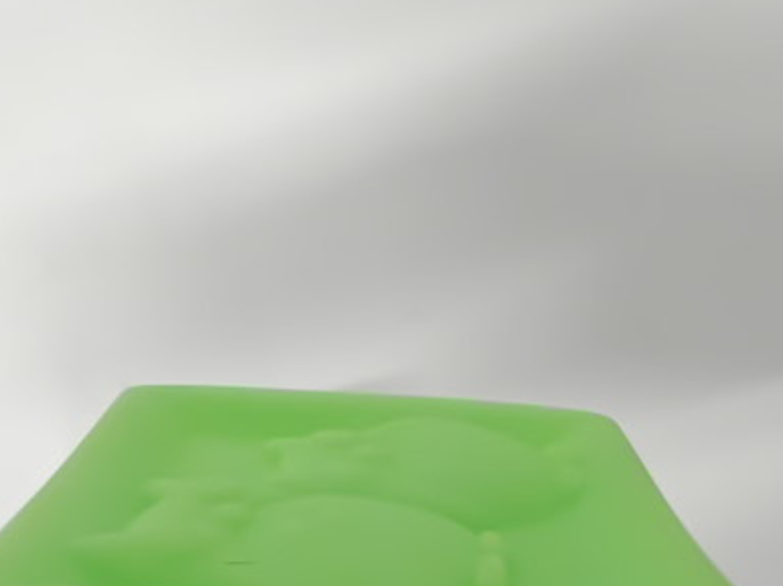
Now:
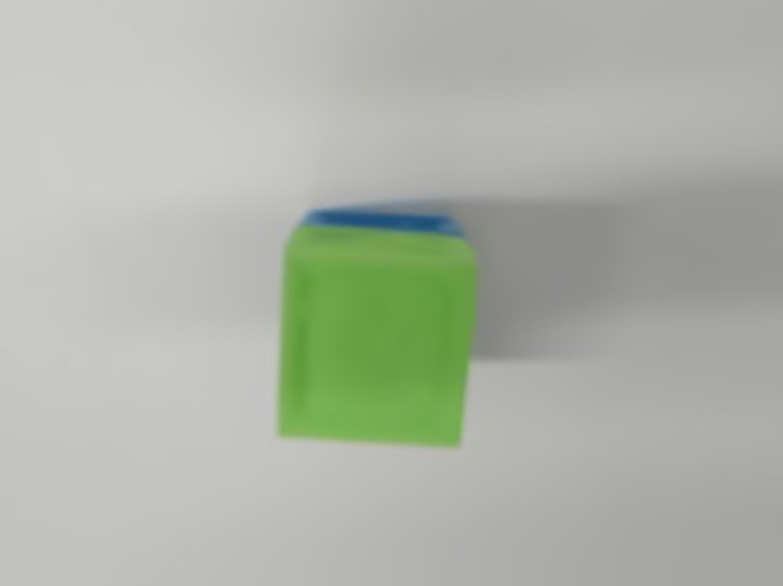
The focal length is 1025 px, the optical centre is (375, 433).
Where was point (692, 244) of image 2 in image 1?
[668, 361]
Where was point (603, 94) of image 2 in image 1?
[460, 175]
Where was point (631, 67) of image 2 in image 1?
[493, 123]
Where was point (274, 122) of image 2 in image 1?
out of view
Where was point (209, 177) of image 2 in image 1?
out of view
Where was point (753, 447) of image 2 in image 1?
out of view
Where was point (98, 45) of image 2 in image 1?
out of view
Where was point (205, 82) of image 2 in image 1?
out of view
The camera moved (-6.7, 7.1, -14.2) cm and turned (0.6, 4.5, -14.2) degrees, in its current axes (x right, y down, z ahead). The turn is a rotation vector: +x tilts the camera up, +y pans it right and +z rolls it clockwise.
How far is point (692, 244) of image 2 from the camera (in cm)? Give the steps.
In image 1: (668, 361)
Lens distortion: small
Corrected for the turn = (668, 361) rotated by (-0.6, -4.5, 14.2) degrees = (591, 436)
Disparity in y = 436 - 244 = 192 px
Pixels from centre = 436 - 433 = 3 px
Depth = (focal length * move down - pixels from centre * move ahead) / disparity = (1025 * 7.1 - 3 * (-14.2)) / 192 = (7277.5 - (-42.6)) / 192 = 7320.1 / 192 = 38.1 cm
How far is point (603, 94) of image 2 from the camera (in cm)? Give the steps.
In image 1: (460, 175)
Lens distortion: small
Corrected for the turn = (460, 175) rotated by (-0.6, -4.5, 14.2) degrees = (439, 206)
Disparity in x = 439 - 603 = -164 px
Pixels from centre = 439 - 375 = 64 px
Depth = (focal length * move right - pixels from centre * move ahead) / disparity = (1025 * (-6.7) - 64 * (-14.2)) / (-164) = (-6867.5 - (-908.8)) / (-164) = -5958.7 / (-164) = 36.3 cm
